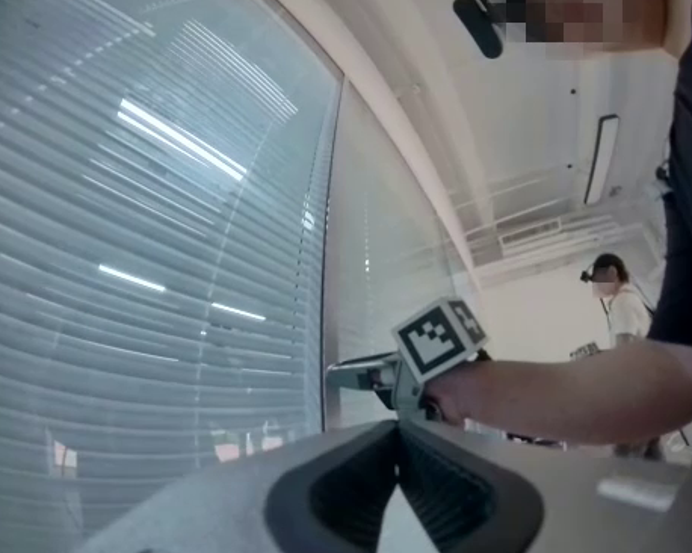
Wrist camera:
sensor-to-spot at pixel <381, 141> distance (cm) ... 100.0
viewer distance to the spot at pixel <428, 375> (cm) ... 19.3
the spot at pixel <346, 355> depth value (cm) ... 39.4
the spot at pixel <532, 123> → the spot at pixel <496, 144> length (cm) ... 46.2
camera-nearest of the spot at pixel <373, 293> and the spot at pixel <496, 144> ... spot at pixel <373, 293>
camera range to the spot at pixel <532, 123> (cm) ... 173.1
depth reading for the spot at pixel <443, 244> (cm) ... 146.2
